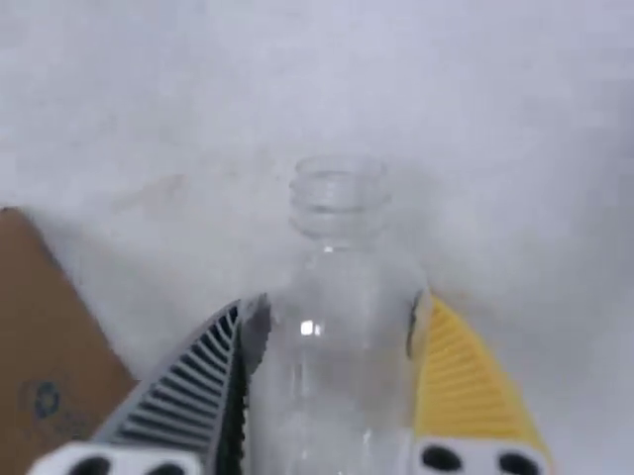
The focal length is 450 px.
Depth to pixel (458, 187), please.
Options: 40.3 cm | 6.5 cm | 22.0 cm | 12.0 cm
12.0 cm
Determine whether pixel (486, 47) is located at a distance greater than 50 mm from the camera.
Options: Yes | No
Yes
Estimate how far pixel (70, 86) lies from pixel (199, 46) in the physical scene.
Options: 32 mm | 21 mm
32 mm
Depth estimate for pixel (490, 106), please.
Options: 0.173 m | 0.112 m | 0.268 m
0.112 m
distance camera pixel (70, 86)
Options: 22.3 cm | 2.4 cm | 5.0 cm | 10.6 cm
10.6 cm
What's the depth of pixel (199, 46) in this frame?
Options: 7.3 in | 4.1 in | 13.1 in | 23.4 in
4.1 in
